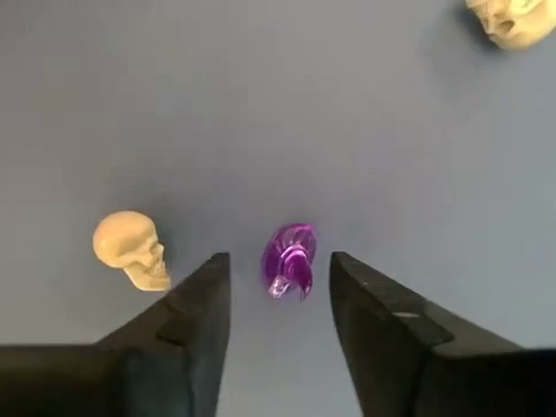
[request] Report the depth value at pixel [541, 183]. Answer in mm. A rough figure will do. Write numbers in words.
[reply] one hundred twenty-seven millimetres
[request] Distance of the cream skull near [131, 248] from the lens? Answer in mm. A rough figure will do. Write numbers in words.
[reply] ninety-two millimetres
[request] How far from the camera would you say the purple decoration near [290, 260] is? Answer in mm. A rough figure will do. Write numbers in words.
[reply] one hundred eleven millimetres
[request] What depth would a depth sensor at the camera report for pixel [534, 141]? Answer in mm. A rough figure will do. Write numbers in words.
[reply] one hundred twenty-four millimetres
